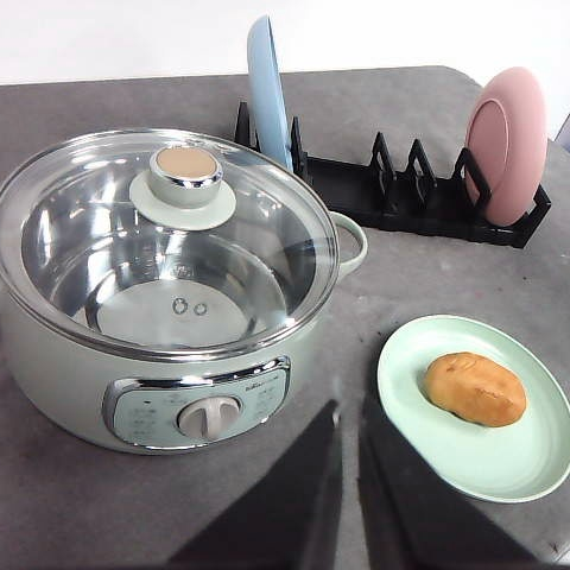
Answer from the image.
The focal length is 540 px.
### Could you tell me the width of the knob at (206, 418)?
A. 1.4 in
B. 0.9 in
A. 1.4 in

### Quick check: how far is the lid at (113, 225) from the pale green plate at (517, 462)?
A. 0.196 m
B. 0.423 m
B. 0.423 m

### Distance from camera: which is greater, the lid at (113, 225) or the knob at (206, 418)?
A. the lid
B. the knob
A. the lid

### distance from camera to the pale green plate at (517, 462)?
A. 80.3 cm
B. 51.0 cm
B. 51.0 cm

